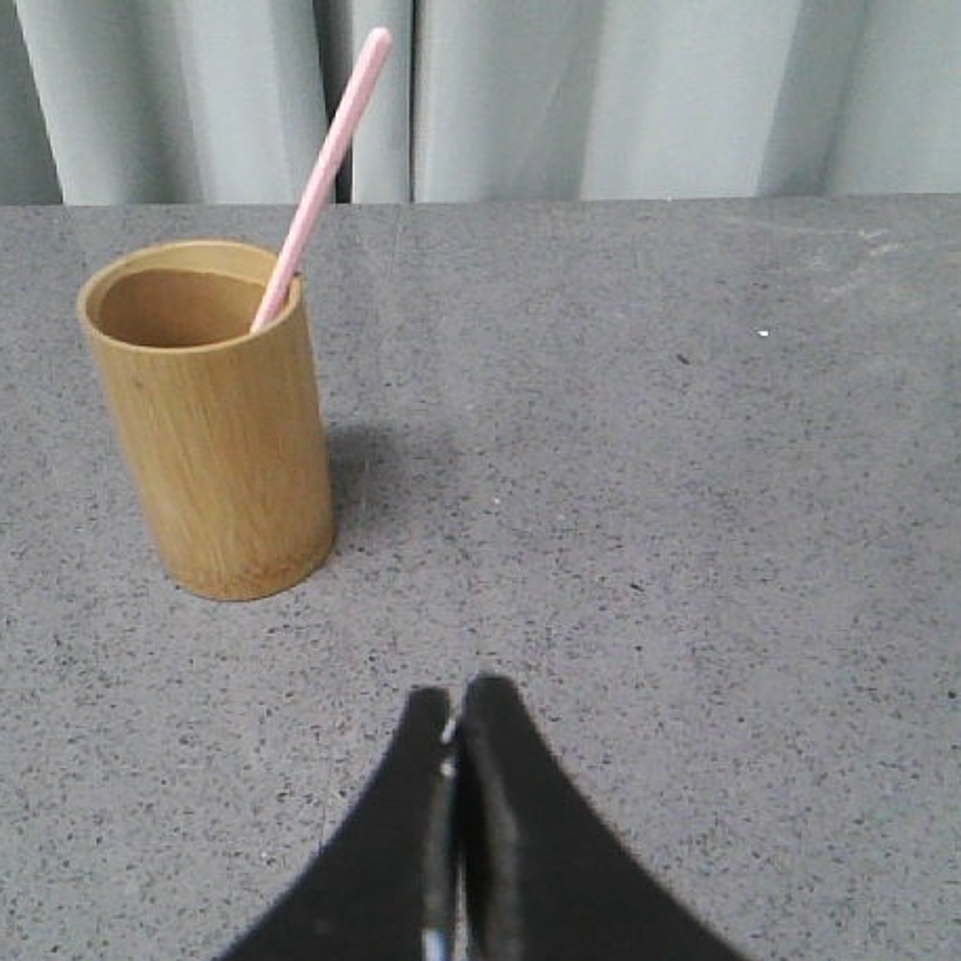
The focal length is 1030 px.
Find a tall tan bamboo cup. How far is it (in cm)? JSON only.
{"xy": [212, 399], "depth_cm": 36.5}
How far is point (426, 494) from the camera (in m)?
0.49
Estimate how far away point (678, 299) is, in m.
0.62
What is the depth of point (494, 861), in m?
0.08
